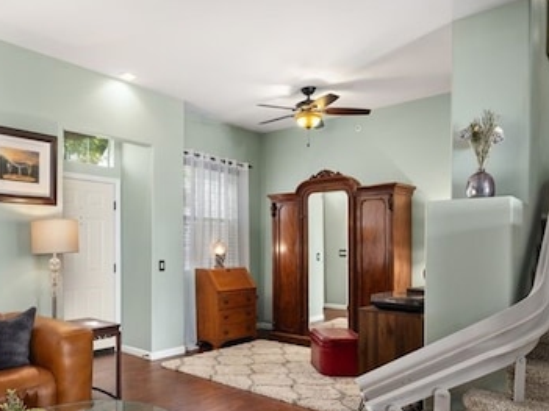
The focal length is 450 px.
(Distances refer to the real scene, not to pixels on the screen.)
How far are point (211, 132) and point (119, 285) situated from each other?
8.28ft

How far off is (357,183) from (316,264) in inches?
45.6

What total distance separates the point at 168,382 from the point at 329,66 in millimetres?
3373

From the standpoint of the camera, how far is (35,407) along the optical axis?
2500 millimetres

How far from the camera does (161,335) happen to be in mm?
4833

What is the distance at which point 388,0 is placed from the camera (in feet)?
11.5

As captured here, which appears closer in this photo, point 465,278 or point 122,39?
point 465,278

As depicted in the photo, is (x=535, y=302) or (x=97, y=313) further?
(x=97, y=313)

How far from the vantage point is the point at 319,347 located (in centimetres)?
430

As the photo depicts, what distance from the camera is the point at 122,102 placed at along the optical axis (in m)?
4.62

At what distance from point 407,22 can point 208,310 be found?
11.6 ft

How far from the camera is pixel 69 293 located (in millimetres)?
4443

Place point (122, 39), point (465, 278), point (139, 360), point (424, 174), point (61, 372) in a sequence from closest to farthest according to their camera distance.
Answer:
point (61, 372) → point (465, 278) → point (122, 39) → point (139, 360) → point (424, 174)

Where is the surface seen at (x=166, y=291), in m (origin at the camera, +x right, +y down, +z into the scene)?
(-1.25, 1.00, 4.95)

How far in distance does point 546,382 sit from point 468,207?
1.13 m

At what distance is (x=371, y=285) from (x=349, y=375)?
52.3 inches

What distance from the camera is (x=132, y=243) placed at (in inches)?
197

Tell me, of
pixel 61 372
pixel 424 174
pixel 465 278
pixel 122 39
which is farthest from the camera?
pixel 424 174

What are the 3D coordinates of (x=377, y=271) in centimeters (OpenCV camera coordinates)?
(113, 77, 527)

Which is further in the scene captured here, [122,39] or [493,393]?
[122,39]

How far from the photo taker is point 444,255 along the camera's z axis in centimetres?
324

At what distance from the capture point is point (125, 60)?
4.14 m

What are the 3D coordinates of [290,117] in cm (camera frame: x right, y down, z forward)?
(16, -110, 608)
